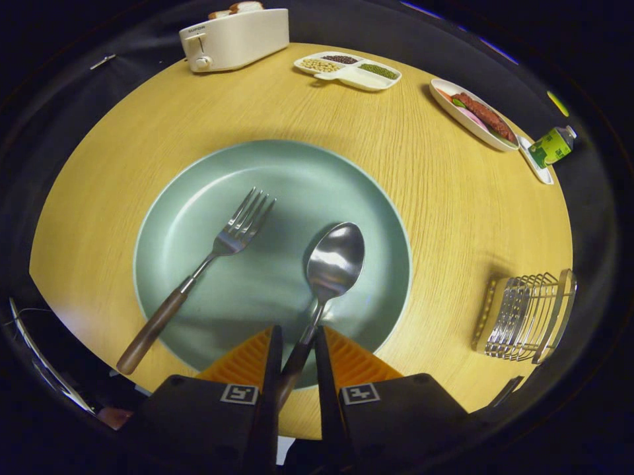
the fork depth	144 mm
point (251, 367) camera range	82 mm
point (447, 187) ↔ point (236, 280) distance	230 mm
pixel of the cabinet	not found
